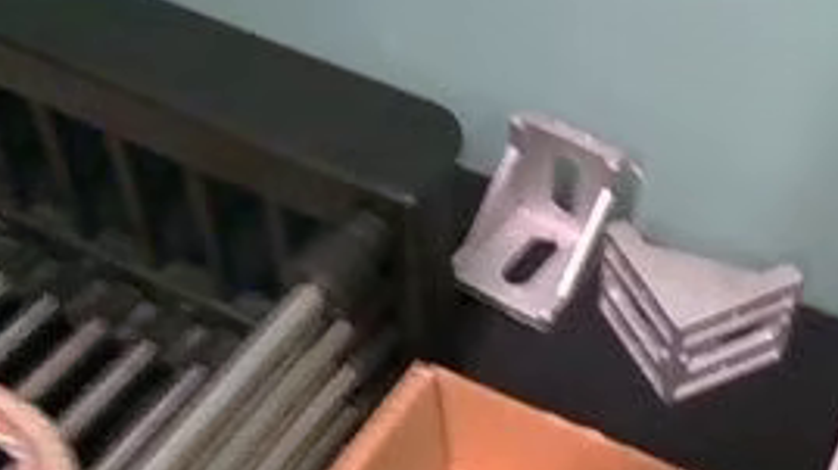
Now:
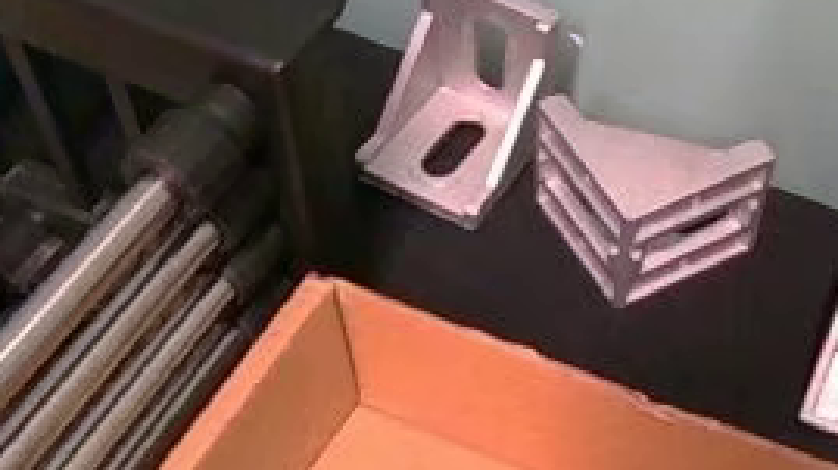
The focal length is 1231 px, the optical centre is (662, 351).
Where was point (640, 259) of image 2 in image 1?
[686, 362]
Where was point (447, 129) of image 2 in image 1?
[524, 243]
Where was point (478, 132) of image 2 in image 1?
[551, 248]
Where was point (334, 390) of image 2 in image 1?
[429, 460]
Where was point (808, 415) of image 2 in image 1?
out of view
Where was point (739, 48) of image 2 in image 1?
[777, 184]
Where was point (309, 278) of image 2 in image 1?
[415, 366]
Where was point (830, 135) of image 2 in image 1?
out of view
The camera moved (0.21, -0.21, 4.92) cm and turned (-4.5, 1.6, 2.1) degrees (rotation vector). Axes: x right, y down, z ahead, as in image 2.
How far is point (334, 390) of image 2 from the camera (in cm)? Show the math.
In image 1: (429, 460)
Lens distortion: small
With the camera's turn undone = (429, 460) rotated by (4.5, -1.6, -2.1) degrees = (397, 372)
Shift in x = 397 − 334 = 63 px
Pixels from centre = 397 − 662 = -265 px
Depth = (focal length × move right − pixels from centre × move ahead) ÷ shift = (1231 × 0.21 − (-265) × 4.92) ÷ 63 = (258.51 − (-1303.8)) ÷ 63 = 1562.31 ÷ 63 = 24.8 cm
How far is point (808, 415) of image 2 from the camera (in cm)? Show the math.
In image 1: out of view, so can't triangulate
Depth ≈ 26.6 cm
